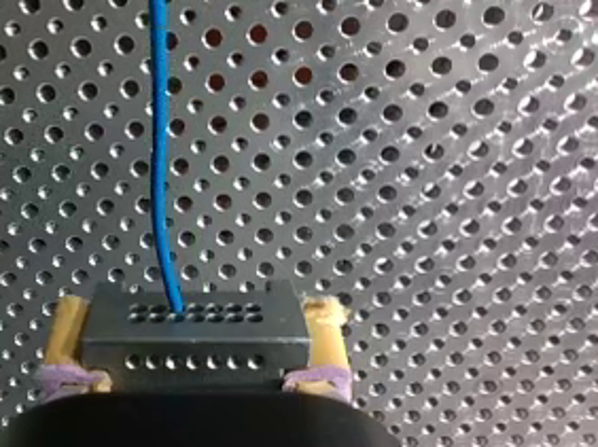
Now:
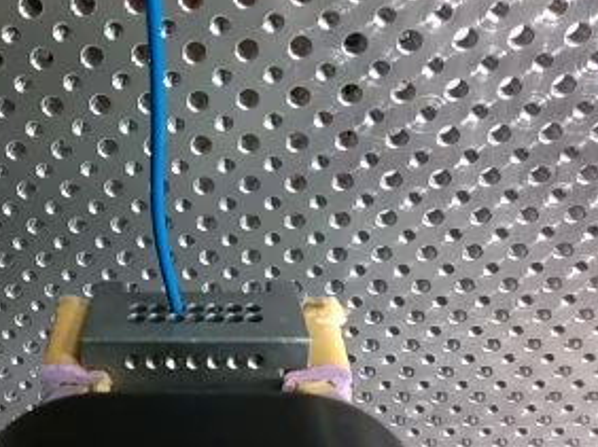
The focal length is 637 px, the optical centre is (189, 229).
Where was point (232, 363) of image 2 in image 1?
moved
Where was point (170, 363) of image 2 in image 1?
moved
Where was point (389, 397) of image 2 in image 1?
out of view
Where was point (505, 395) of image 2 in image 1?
out of view
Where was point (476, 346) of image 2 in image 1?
out of view
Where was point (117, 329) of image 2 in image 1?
on the gripper
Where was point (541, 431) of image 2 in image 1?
out of view
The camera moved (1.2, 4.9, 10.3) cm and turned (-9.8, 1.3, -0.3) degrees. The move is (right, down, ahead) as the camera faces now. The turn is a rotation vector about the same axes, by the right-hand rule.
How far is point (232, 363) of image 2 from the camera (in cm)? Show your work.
In image 1: it moved, so can't triangulate
Estimated depth ≈ 11.2 cm
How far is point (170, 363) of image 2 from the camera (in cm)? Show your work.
In image 1: it moved, so can't triangulate
Estimated depth ≈ 11.3 cm
